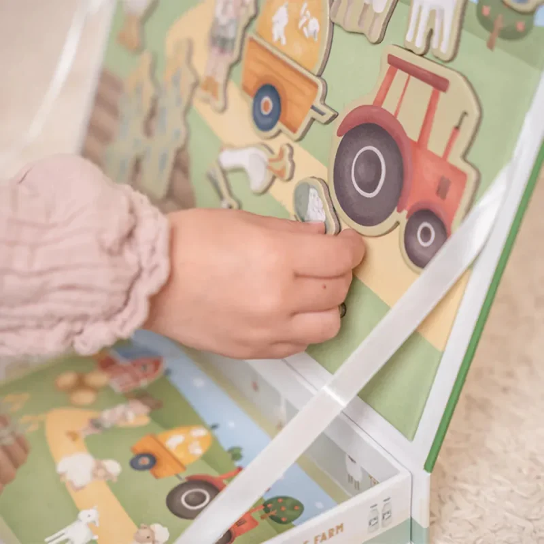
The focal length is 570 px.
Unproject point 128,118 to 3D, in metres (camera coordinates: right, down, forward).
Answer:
(-0.13, -0.14, 0.52)

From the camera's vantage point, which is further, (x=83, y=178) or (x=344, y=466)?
(x=344, y=466)

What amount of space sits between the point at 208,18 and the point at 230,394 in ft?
0.94

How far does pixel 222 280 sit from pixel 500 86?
171 mm

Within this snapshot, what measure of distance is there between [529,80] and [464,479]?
10.6 inches

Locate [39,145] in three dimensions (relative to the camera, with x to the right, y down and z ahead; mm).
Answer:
(-258, -141, 636)

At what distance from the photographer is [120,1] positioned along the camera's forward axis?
0.54 meters

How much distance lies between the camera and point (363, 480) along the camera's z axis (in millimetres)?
357

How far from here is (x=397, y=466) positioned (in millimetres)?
328

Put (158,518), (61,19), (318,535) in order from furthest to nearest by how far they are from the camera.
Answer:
(61,19) > (158,518) > (318,535)

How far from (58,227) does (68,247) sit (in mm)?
14

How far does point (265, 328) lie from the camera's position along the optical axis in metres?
0.33

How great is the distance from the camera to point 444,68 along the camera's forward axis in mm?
270

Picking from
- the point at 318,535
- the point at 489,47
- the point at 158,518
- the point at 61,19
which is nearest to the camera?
the point at 489,47

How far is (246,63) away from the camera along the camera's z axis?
0.39 meters

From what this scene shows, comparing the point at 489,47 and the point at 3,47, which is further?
the point at 3,47

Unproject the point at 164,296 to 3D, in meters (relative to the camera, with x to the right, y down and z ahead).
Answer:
(-0.06, 0.01, 0.33)

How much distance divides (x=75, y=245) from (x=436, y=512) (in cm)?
28

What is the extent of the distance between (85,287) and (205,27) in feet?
0.80

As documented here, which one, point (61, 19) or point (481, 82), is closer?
point (481, 82)

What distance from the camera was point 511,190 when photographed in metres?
0.26

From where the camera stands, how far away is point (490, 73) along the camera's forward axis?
0.84ft

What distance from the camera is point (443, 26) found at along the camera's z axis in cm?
27
